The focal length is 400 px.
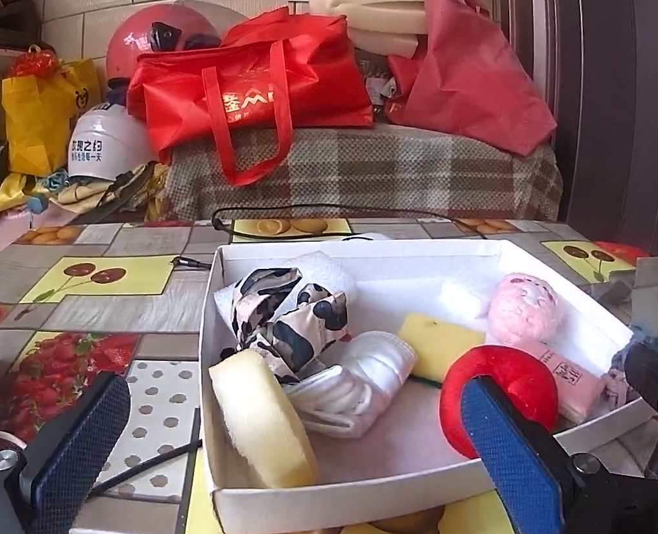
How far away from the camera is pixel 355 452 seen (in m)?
0.19

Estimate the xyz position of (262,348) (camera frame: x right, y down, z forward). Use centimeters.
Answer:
(-3.3, 4.1, 19.5)

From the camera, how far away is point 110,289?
352mm

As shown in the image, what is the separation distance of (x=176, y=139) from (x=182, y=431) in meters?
0.51

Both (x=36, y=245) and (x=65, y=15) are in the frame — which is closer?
(x=36, y=245)

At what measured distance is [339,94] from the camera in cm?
61.6

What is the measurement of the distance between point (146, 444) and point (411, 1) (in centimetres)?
78.2

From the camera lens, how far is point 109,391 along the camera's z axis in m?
0.09

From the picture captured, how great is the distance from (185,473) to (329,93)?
1.913 ft

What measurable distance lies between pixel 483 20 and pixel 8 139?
966 millimetres

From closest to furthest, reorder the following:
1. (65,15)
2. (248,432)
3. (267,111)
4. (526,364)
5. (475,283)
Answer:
1. (248,432)
2. (526,364)
3. (475,283)
4. (267,111)
5. (65,15)

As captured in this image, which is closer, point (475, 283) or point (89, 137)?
point (475, 283)

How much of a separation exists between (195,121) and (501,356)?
1.801 ft

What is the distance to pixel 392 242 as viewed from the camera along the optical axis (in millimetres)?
377

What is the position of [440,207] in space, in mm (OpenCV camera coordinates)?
(196, -104, 678)

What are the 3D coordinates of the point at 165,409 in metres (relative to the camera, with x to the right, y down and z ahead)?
(-0.098, 0.087, 0.216)

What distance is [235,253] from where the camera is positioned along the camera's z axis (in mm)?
344

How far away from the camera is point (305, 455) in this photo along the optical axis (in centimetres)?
13.4

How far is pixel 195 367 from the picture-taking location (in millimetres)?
257

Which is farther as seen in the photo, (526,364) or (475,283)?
(475,283)

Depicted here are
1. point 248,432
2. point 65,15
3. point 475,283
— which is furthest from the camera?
point 65,15

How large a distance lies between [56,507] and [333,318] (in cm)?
15.5

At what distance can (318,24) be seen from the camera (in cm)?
59.4
